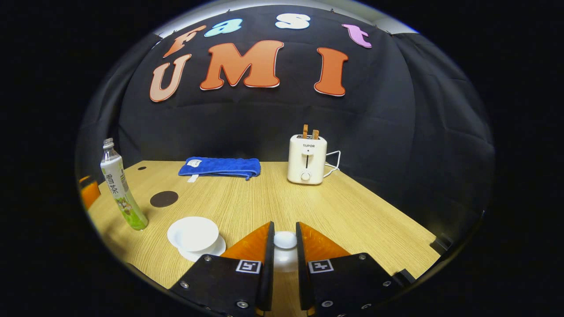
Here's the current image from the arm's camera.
Next: depth of pixel 259,165 minus depth of pixel 232,236. Report lengths in inches. No need to be exact. Number only.
16
Find the distance between pixel 395,105 and the camera. Report lengths in inches. No need to be exact. Number only.
21
How far is pixel 223,160 from pixel 287,77? Report lengths in inches. No need to be exact. Number only.
21
I want to know how far pixel 287,77 is from the camera. Report lengths in inches. No need to be exact. Number only.
21
What's the range from the camera to pixel 176,182? Report lengths in inches. No need to be exact. Number only.
16
Range to pixel 223,160? Report lengths in inches. No need to be exact. Number only.
24
How distant is pixel 227,229 from pixel 232,236? Report lengths in inches. No need to be exact. Number only.
1
What's the depth of pixel 227,229 in this frame? Report lengths in inches. No need to be exact. Number only.
9
